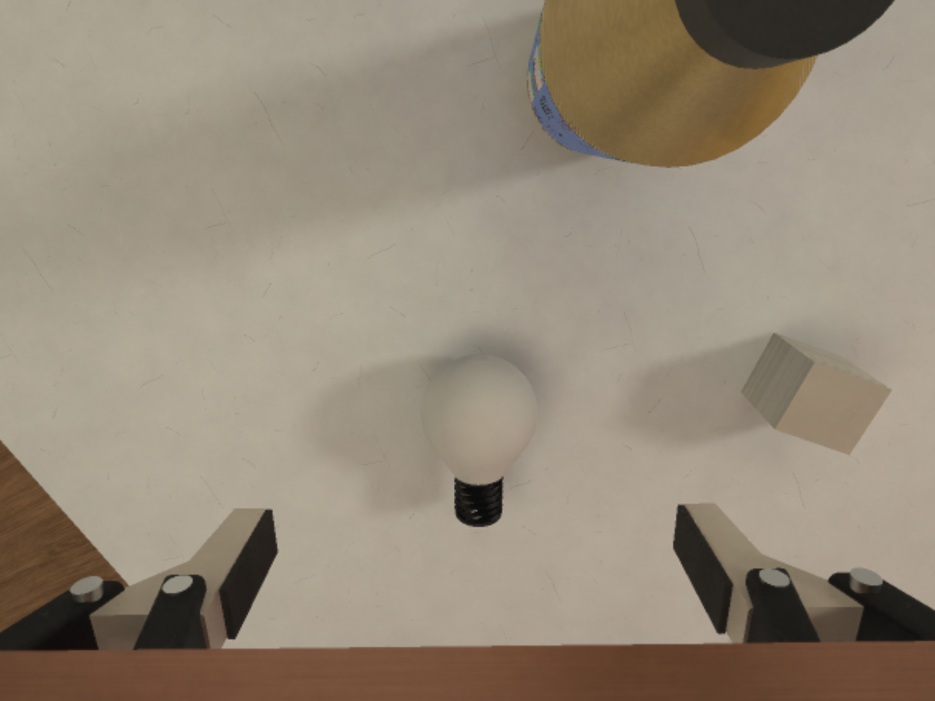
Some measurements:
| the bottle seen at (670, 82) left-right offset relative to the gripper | 0.038m to the right |
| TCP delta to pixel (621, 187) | 0.071m to the right; 0.061m up; 0.191m forward |
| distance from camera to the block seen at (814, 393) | 0.273m |
